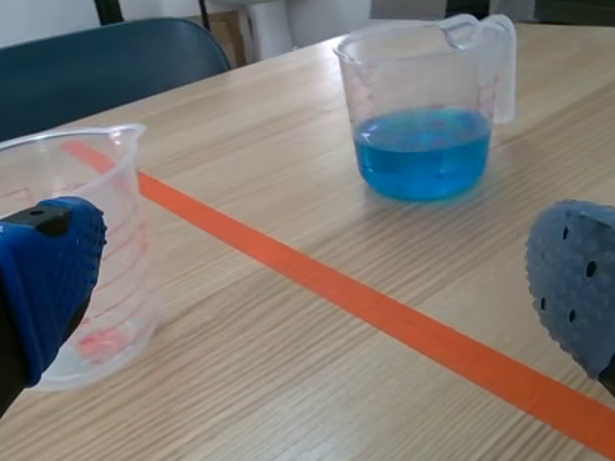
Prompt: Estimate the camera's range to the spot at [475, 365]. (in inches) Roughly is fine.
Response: approx. 9 inches

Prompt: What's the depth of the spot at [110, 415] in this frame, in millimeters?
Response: approx. 215 millimeters

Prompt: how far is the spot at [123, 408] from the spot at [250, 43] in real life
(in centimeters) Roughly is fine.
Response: approx. 249 centimeters

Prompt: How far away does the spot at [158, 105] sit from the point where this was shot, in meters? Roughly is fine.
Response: approx. 0.61 meters

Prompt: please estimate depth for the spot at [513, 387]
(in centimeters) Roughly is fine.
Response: approx. 21 centimeters

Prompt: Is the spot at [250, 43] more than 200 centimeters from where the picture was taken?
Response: yes

